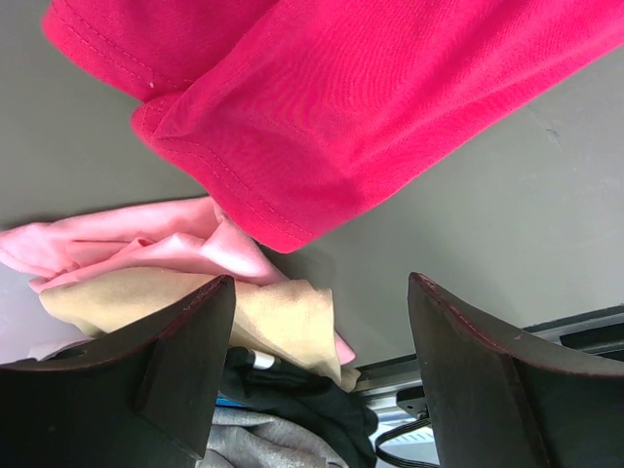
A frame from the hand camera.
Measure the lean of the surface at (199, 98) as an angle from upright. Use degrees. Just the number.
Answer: 74
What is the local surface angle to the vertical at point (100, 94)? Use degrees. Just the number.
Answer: 90
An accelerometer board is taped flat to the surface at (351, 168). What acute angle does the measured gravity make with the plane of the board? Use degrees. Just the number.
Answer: 76
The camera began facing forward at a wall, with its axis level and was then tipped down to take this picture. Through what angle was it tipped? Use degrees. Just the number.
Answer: 44
